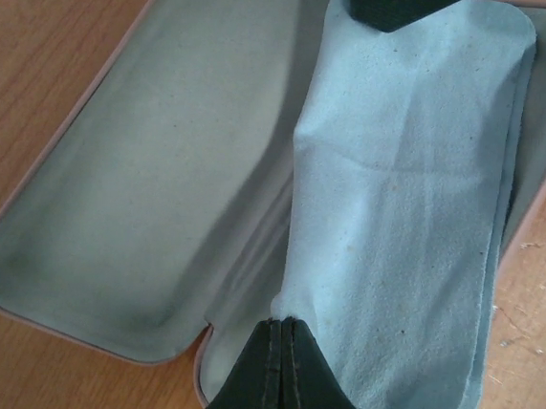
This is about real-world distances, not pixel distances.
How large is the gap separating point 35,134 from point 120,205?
56mm

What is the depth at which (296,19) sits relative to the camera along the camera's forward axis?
0.461 feet

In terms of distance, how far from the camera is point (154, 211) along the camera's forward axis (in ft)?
0.42

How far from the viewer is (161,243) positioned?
0.422 feet

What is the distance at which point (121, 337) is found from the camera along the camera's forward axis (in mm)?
121

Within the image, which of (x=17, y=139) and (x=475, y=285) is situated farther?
(x=17, y=139)

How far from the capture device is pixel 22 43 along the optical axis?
153 mm

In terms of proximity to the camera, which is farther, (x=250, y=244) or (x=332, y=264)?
(x=250, y=244)

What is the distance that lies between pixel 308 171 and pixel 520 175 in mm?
71

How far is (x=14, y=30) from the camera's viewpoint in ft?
0.51

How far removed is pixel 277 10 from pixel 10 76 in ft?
0.36

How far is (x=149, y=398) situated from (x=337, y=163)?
0.11 metres

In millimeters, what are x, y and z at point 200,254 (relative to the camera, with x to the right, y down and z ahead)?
(-25, 17, 130)

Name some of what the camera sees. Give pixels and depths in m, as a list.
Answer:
- light blue cloth [412, 197]: 0.119 m
- pink case [117, 207]: 0.127 m

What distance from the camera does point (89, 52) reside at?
152mm

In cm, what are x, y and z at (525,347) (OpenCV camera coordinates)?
(9.3, 5.3, 13.6)

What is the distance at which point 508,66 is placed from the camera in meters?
0.13
